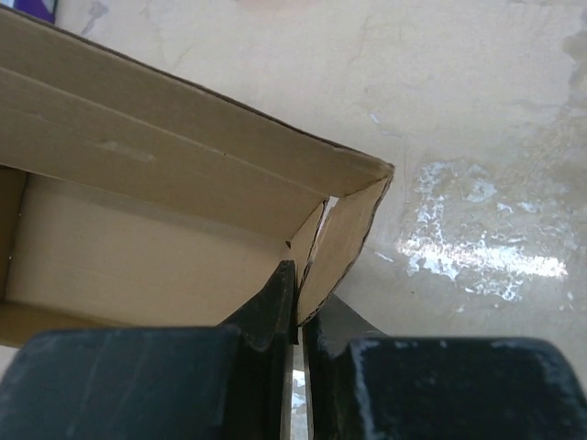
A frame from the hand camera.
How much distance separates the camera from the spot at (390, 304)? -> Around 22.8 centimeters.
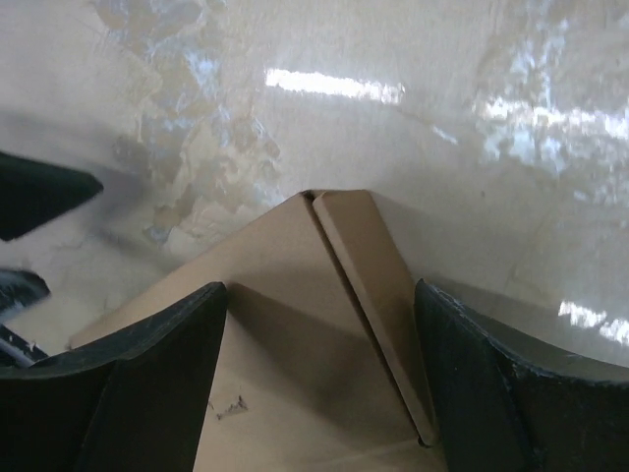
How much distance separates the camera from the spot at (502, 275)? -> Around 15.4 centimeters.
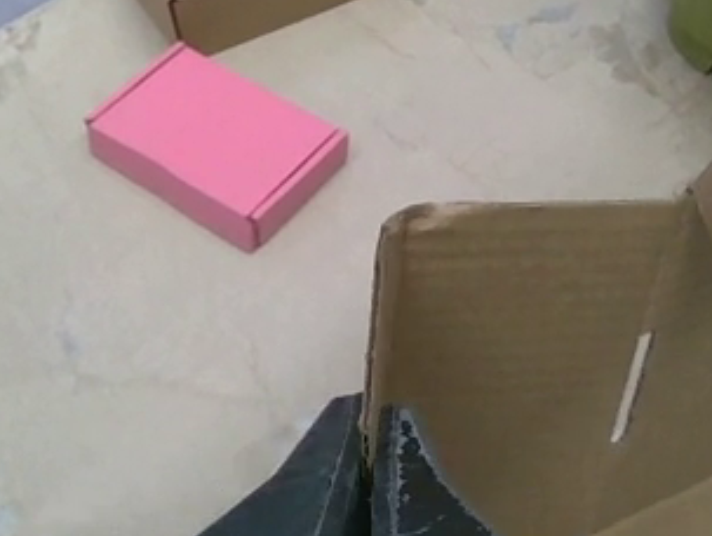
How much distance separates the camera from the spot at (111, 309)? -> Around 48.8 centimeters.
